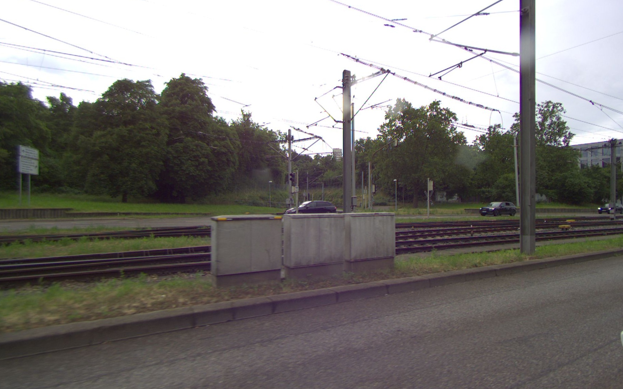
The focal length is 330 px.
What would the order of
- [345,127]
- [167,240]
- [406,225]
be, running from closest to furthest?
[167,240] → [345,127] → [406,225]

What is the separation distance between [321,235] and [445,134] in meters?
47.9

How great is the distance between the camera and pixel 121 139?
30948 millimetres

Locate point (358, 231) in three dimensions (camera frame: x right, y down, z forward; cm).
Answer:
(88, 67, 632)

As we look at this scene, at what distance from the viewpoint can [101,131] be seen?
29.3 m

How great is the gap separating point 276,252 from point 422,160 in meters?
49.3

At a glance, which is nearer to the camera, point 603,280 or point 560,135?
point 603,280

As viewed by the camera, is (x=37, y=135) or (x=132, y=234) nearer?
(x=132, y=234)

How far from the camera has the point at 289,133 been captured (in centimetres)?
3345

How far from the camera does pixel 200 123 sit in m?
37.4

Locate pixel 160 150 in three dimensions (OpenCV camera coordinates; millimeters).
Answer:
(-14482, -4017, 32250)

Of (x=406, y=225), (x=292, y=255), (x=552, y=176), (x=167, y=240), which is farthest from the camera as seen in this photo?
(x=552, y=176)

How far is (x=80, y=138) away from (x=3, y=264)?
26.9 meters

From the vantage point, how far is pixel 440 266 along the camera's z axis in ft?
21.4

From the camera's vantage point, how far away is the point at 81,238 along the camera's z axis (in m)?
11.3

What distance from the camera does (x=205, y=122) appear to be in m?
38.9

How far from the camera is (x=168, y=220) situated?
21615mm

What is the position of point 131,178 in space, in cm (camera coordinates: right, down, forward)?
(-1621, -135, 3019)

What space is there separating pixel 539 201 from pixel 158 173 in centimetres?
5829

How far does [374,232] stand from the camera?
257 inches

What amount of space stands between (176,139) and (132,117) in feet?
17.1

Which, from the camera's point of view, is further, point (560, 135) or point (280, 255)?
point (560, 135)

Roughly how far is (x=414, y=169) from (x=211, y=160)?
29805mm
